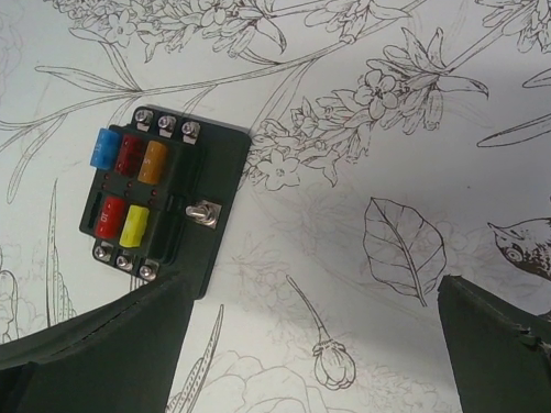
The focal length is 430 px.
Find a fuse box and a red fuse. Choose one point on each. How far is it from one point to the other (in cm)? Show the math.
Fuse box: at (169, 166), depth ≈ 19.9 cm
Red fuse: at (111, 219), depth ≈ 19.9 cm
Difference across the image ≈ 3.7 cm
Depth difference = 19.9 - 19.9 = 0.0 cm
Distance = √(difference across the image² + depth difference²) = √(3.7² + 0.0²) = 3.7 cm
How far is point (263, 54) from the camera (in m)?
0.212
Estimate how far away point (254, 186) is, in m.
0.208
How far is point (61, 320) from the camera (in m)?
0.240
